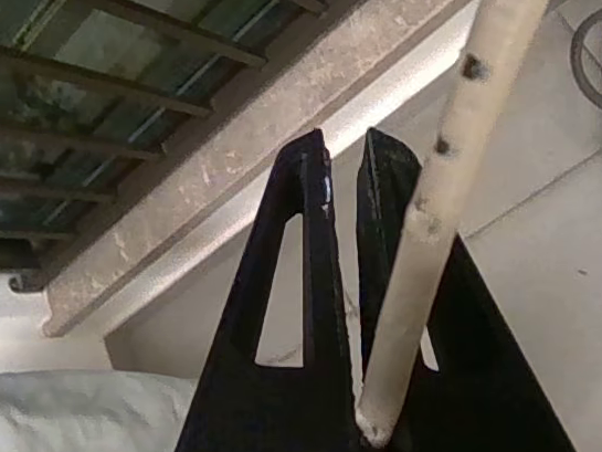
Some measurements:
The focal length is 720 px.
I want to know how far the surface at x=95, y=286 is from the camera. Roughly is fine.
approx. 1.41 m

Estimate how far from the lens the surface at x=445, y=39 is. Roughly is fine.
approx. 1.16 m

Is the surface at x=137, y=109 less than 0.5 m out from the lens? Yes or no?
no

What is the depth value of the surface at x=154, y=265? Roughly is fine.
approx. 1.44 m

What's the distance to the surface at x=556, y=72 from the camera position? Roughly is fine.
approx. 1.19 m

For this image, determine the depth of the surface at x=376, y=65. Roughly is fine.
approx. 1.08 m

